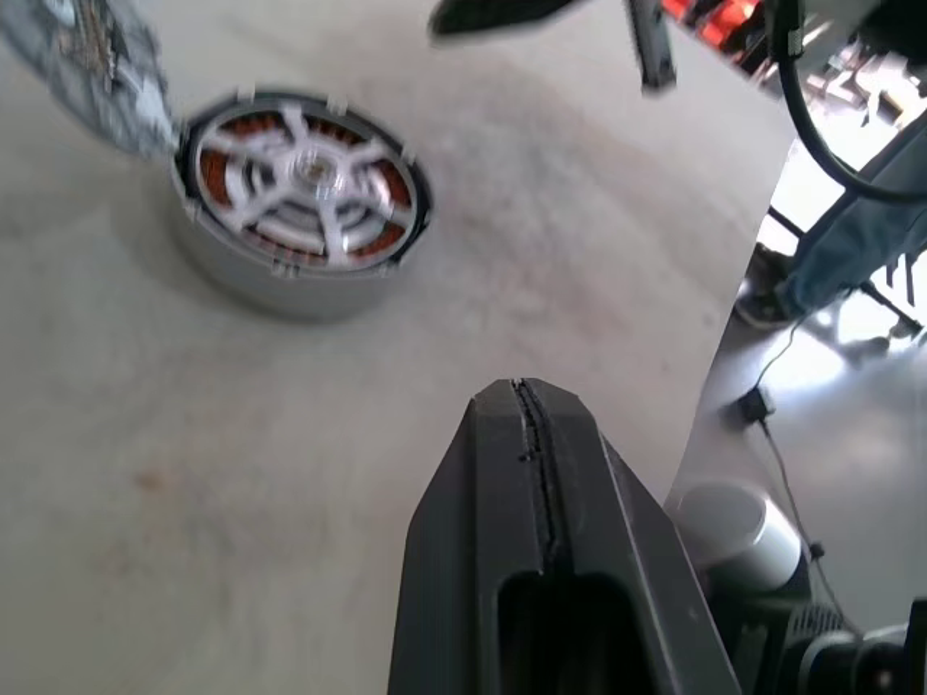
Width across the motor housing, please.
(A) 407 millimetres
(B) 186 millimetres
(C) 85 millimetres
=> (C)
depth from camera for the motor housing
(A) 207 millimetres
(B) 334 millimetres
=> (A)
